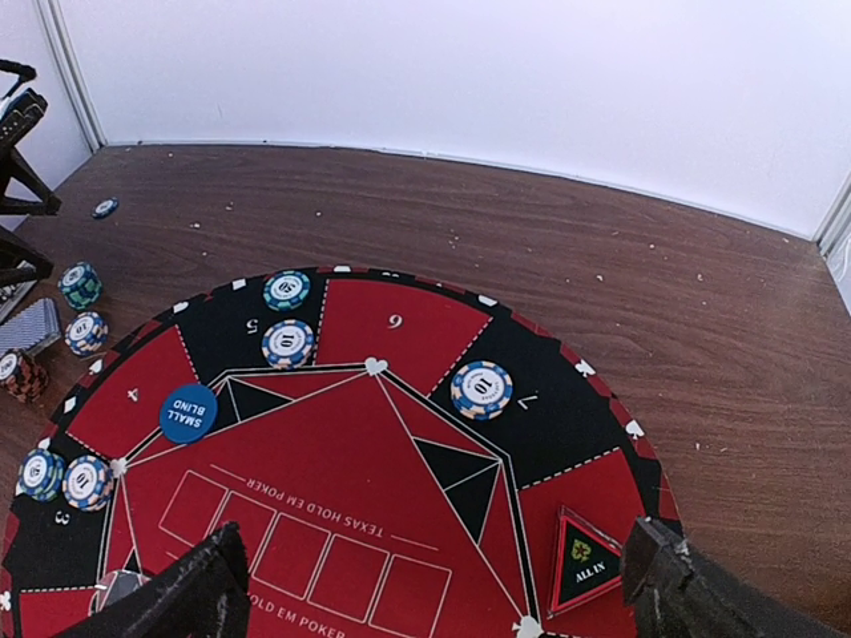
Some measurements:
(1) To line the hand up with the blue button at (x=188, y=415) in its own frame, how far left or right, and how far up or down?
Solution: 17.7 cm to the left; 9.3 cm down.
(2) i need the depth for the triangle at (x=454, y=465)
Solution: 27.3 cm.
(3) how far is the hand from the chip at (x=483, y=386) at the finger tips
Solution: 21.0 cm.
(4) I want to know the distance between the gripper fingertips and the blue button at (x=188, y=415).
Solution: 26.3 cm.
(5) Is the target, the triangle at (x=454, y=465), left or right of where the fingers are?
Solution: Right.
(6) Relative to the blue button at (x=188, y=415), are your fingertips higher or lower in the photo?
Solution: Lower.
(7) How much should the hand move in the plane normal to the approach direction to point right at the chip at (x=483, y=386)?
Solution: 3.2 cm to the right; 7.6 cm down.
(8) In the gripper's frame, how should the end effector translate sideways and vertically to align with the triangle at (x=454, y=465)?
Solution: 1.2 cm to the right; 10.8 cm down.
